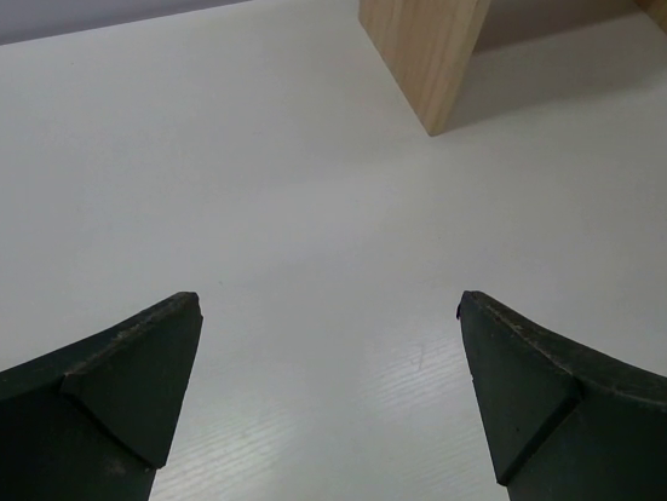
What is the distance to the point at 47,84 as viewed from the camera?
0.507 m

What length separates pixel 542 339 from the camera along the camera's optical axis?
99mm

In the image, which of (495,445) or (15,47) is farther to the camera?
(15,47)

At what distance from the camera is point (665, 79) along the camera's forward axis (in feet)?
1.875

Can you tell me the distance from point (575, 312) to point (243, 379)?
300 mm

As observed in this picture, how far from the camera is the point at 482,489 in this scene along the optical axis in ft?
1.167

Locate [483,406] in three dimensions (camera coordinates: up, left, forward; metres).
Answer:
(-0.042, -0.041, 0.127)

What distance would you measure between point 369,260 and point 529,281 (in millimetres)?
151

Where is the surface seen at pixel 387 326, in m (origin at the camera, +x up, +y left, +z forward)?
(-0.066, -0.047, 0.410)

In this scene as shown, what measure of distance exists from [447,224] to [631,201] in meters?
0.205

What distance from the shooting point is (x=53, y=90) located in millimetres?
504

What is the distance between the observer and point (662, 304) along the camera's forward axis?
43.3 centimetres

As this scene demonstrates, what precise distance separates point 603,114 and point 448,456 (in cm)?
42.8

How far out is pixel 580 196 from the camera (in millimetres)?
484

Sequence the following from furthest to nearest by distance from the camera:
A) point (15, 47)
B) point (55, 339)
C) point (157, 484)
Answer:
point (15, 47) → point (55, 339) → point (157, 484)

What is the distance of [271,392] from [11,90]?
42.0 cm

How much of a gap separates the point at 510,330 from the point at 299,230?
35.1 cm

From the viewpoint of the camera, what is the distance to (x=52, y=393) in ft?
0.257

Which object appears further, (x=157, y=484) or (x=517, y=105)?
(x=517, y=105)

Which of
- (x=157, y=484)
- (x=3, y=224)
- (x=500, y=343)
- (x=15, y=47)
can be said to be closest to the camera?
(x=500, y=343)

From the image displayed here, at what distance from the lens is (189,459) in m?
0.355

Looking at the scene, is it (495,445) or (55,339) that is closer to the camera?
(495,445)

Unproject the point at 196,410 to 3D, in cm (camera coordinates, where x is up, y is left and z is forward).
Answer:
(-12.5, 10.6, 37.1)
